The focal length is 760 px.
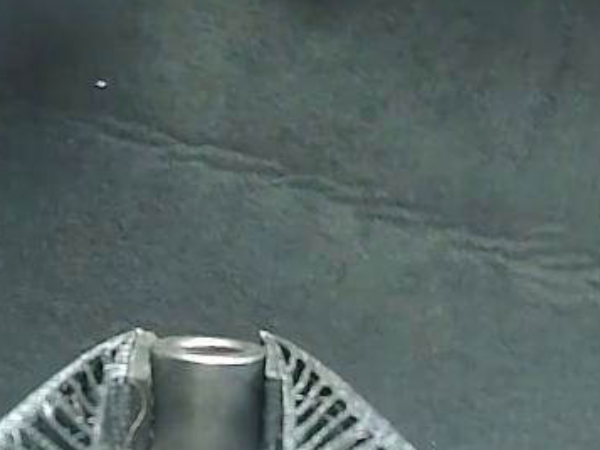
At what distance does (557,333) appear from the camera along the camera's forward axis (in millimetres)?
343

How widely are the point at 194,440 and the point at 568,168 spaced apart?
10.96 inches

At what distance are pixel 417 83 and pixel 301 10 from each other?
0.203ft

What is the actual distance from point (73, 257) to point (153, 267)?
34 millimetres

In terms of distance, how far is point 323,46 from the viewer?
13.79 inches

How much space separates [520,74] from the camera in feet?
1.193

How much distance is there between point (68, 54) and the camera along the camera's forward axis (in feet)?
1.083

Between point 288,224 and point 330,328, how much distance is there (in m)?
0.048

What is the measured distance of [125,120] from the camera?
32.9 centimetres

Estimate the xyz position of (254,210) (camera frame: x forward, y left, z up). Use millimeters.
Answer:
(331, 20, 6)

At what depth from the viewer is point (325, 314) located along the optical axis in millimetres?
328

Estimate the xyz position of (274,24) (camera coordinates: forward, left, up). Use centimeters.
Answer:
(34.8, 1.2, 9.1)

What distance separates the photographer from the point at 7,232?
0.312 m

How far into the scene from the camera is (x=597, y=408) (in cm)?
33.9

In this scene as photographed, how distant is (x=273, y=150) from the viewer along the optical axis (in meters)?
0.337

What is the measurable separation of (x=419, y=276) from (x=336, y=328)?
4.3cm

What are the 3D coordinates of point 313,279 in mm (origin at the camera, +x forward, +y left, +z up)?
(330, -6, -23)

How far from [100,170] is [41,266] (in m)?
0.048
